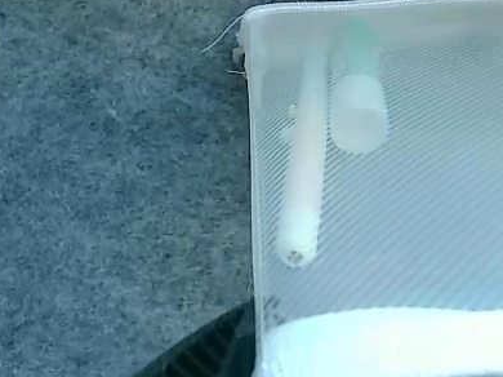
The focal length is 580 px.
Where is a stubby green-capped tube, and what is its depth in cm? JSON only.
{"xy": [356, 97], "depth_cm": 27.3}
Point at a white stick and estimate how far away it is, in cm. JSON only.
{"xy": [305, 160], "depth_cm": 25.4}
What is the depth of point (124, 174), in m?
0.309
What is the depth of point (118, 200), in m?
0.306
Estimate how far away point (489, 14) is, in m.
0.299
